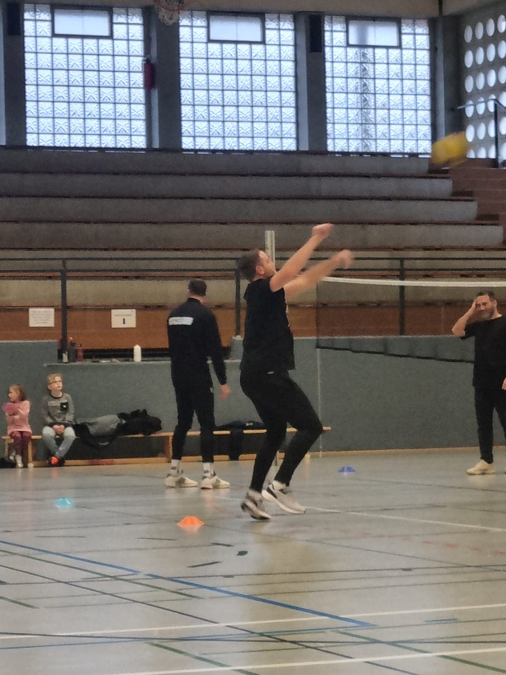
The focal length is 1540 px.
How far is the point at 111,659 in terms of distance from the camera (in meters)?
5.45

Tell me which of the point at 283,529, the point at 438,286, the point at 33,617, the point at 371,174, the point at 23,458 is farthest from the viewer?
the point at 371,174

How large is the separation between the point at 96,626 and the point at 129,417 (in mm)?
12678

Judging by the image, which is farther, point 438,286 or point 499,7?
point 499,7

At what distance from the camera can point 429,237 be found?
78.9 feet

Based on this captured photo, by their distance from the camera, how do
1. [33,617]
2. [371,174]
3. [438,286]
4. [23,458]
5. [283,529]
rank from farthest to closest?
1. [371,174]
2. [438,286]
3. [23,458]
4. [283,529]
5. [33,617]

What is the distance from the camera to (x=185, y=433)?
45.0 feet

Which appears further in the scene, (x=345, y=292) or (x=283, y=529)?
(x=345, y=292)

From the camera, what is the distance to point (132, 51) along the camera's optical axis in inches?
1074

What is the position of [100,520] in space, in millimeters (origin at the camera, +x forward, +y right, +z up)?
(11045, -1095, -1311)

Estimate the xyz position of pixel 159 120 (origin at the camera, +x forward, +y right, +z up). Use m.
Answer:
(26.79, -1.62, 3.76)

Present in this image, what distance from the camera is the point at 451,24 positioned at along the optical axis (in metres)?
28.9

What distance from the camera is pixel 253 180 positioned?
2508 cm

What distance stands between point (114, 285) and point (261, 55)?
8.36m

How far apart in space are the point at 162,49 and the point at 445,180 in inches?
216

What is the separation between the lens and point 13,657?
555 centimetres

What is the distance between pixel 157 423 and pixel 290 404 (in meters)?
8.76

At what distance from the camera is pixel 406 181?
2612cm

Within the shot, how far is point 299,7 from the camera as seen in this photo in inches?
1093

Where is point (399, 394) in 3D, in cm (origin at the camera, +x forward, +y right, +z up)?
(2077, 198, -77)

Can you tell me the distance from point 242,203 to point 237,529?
14611 millimetres

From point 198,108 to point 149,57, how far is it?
1235mm

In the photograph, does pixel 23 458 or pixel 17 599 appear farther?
pixel 23 458
